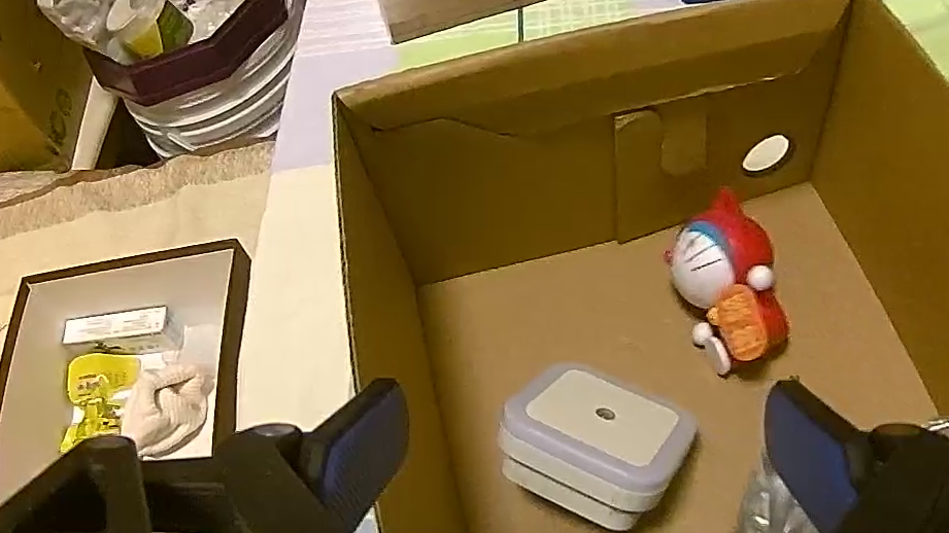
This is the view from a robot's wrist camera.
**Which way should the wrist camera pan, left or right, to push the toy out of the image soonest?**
left

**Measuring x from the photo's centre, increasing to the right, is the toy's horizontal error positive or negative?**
positive

